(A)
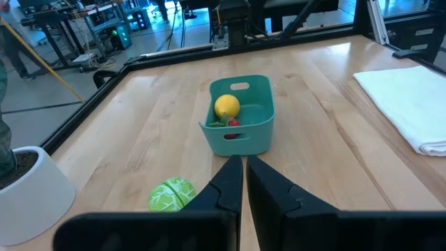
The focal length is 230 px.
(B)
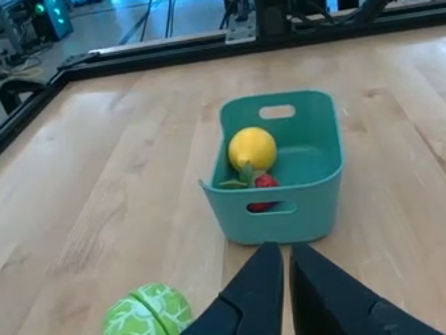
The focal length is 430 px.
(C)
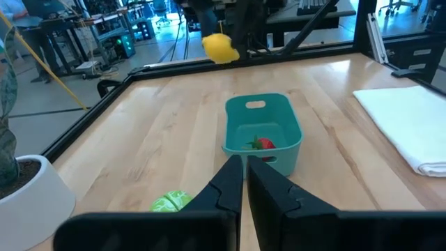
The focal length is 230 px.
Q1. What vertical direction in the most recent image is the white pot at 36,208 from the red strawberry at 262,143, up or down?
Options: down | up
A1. down

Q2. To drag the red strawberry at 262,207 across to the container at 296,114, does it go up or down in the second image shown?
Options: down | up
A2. up

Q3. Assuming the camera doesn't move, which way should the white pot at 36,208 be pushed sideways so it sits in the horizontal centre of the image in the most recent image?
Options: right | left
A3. right

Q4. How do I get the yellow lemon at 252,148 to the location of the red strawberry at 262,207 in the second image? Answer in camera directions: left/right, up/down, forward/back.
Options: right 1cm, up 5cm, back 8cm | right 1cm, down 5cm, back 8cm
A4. right 1cm, down 5cm, back 8cm

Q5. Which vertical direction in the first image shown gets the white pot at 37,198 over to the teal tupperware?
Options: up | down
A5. up

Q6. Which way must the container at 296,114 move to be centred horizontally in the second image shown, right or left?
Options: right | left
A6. left

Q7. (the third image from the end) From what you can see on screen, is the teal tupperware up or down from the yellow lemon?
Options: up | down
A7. down

